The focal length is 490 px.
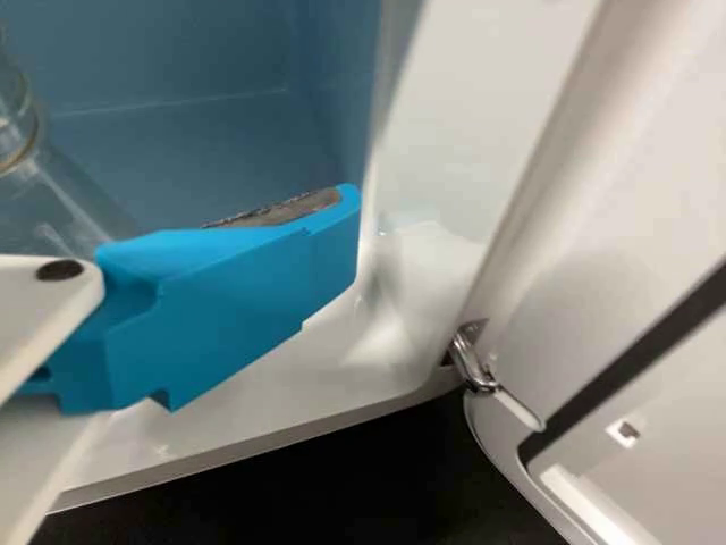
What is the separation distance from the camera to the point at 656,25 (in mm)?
91

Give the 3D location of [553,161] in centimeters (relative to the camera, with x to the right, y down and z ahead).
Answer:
(4.6, -2.6, 11.7)

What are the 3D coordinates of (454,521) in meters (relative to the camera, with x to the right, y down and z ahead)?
(0.039, 0.101, 0.202)

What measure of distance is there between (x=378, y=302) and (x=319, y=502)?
8.7 cm

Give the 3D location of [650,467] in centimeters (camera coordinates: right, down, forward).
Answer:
(8.6, 5.7, 14.7)

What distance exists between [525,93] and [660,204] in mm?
37

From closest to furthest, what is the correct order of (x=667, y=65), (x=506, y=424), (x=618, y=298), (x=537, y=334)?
(x=667, y=65), (x=618, y=298), (x=537, y=334), (x=506, y=424)

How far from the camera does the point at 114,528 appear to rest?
0.651ft

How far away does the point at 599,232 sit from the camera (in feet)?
0.390

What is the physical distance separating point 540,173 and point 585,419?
0.262ft

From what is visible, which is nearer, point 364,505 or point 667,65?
point 667,65

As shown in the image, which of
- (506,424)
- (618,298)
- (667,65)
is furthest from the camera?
(506,424)

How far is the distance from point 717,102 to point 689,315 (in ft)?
0.155

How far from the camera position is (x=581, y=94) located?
105mm

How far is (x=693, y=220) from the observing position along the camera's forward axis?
10.1 centimetres

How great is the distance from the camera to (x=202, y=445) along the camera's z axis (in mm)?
194

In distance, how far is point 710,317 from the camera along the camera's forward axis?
0.109m

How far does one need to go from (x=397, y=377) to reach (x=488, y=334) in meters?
0.055

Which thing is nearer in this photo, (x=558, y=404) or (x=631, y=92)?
(x=631, y=92)

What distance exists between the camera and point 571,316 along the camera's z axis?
0.137 meters

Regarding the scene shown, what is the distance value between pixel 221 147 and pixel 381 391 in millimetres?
196

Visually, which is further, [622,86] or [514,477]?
[514,477]

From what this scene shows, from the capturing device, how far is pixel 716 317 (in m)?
0.108
